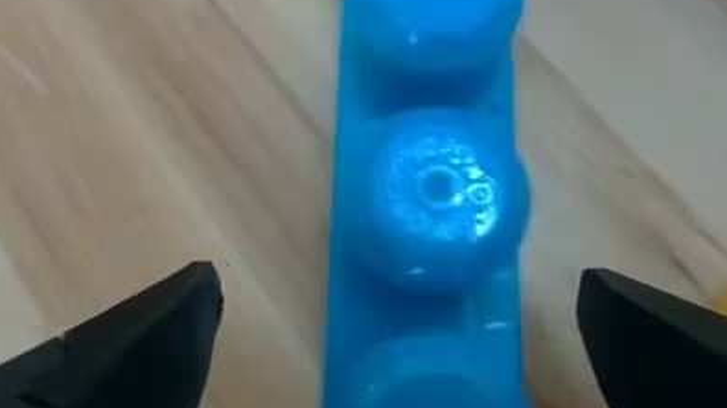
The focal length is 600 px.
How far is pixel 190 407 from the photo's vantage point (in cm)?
9.4

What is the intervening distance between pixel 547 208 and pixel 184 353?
3.47 inches

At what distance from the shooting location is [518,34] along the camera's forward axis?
0.150 meters

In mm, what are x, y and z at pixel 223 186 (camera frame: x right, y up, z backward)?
(-33, 4, -142)

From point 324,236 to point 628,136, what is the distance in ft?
0.248

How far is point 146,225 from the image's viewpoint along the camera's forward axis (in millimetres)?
140

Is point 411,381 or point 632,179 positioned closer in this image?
point 411,381

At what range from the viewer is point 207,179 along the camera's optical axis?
0.142 m

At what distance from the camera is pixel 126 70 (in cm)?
14.9

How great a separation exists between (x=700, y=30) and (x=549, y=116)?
45mm

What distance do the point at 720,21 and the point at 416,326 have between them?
0.400ft

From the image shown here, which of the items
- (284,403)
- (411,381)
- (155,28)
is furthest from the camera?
(155,28)

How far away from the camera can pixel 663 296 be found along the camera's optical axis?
93 millimetres

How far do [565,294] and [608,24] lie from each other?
6.9 cm

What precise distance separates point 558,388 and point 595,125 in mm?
61

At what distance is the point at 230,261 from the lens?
0.138 metres

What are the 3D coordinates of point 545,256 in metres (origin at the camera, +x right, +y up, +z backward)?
(0.041, -0.012, -0.137)

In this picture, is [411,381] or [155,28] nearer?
[411,381]

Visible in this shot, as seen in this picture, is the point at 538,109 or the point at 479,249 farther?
the point at 538,109

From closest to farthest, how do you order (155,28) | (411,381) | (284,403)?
(411,381), (284,403), (155,28)

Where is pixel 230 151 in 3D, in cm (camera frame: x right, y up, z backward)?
(-3.2, 1.3, -14.4)

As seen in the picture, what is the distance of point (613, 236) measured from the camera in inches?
5.44

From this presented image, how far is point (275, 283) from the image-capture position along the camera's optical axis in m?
0.136
